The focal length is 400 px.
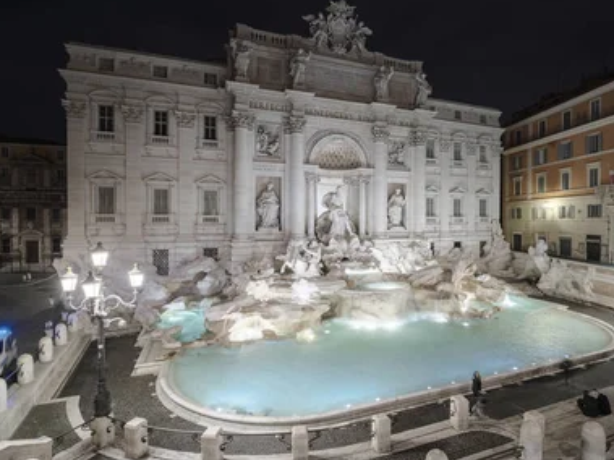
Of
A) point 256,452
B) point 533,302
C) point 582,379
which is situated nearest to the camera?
point 256,452

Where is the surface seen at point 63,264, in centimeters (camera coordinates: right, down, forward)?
(-1175, 179, 2096)

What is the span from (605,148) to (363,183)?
16.6 m

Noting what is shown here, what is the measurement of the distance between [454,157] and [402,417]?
26428 mm

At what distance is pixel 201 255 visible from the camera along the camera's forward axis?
24.2 meters

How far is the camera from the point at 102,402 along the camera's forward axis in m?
8.16

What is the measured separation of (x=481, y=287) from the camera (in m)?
19.2

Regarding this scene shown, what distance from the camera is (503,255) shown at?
2623 centimetres

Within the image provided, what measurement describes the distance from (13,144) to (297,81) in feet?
99.5

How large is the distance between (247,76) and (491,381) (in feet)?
69.8

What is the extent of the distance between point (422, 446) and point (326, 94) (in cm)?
2286

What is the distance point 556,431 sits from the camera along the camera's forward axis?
276 inches

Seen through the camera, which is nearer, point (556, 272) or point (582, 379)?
point (582, 379)

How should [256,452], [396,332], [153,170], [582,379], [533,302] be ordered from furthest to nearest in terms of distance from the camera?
[153,170], [533,302], [396,332], [582,379], [256,452]

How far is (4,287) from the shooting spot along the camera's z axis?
28.3m

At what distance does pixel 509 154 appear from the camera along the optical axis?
35203 mm

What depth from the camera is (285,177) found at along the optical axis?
1004 inches

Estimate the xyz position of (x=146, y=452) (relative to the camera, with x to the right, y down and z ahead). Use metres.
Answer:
(-2.87, 4.07, 7.38)

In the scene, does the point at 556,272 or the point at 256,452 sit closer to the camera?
the point at 256,452

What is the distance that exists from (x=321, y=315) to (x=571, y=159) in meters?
24.4

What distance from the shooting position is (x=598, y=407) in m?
7.41

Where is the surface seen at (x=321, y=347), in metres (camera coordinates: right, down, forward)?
(0.56, 4.04, 13.45)

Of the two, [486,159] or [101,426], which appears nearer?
[101,426]
